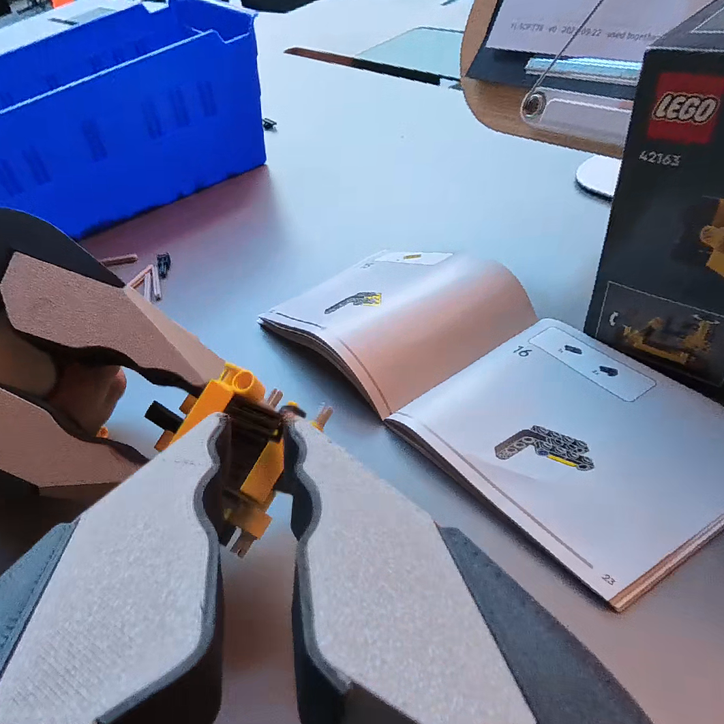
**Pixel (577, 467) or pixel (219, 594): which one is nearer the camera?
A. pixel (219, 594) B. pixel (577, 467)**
A

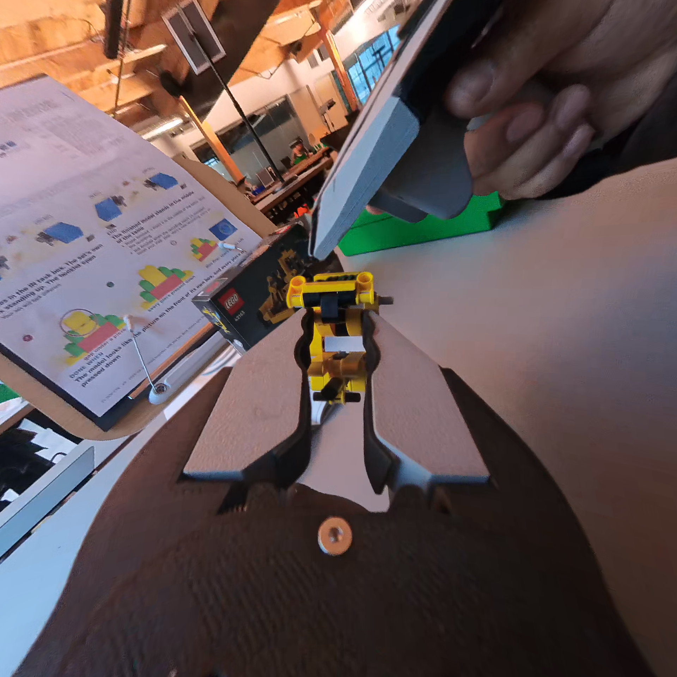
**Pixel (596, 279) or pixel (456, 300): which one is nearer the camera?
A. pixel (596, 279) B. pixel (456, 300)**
A

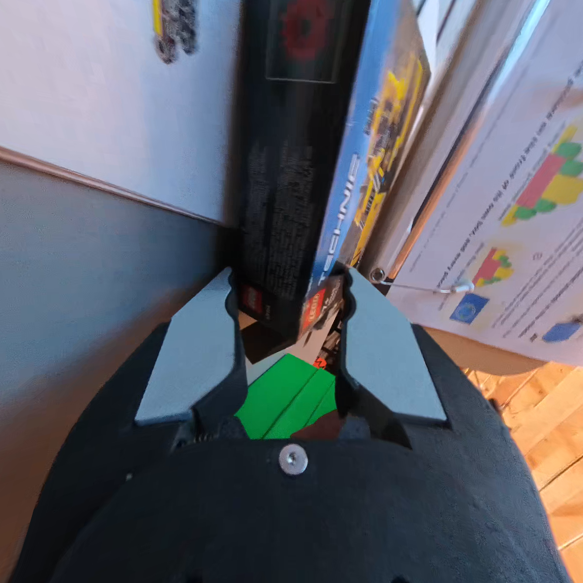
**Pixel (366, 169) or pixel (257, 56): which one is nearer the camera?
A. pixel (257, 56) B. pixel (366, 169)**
A

